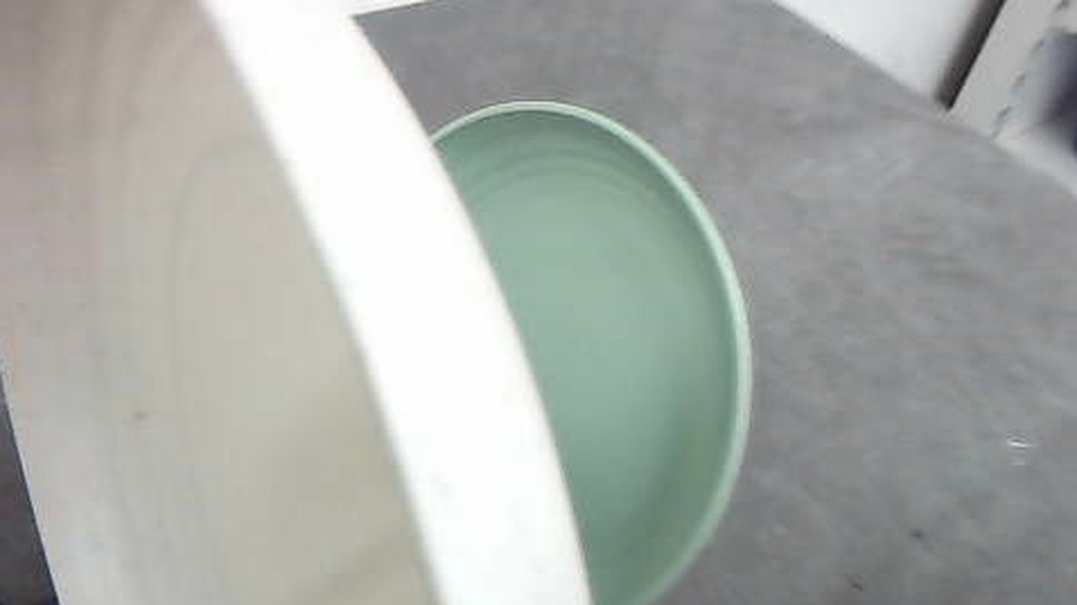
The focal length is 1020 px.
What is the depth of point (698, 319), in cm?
35.5
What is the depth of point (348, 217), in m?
0.07
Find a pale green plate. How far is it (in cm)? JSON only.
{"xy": [606, 249], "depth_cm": 38.7}
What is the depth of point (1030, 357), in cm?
63.2
